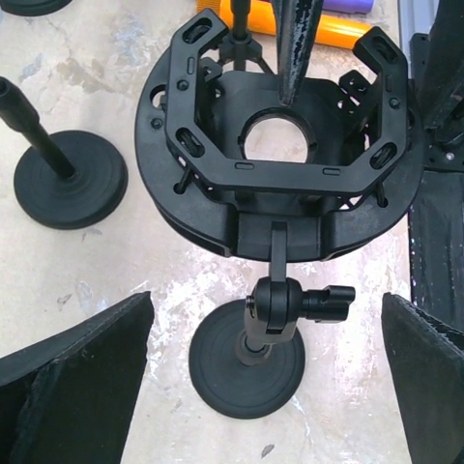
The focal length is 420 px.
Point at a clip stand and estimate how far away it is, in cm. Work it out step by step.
Position in the image: (246, 355)
Opposite edges: (229, 302), (305, 361)
Apparent size = sqrt((305 - 229)^2 + (361 - 302)^2) = 96 px
True size ≈ 9.2 cm
Depth = focal length * true size / apparent size = 420 * 9.2 / 96 = 40.2 cm
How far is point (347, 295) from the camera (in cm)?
14.3
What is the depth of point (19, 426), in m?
0.073
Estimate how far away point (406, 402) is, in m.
0.118
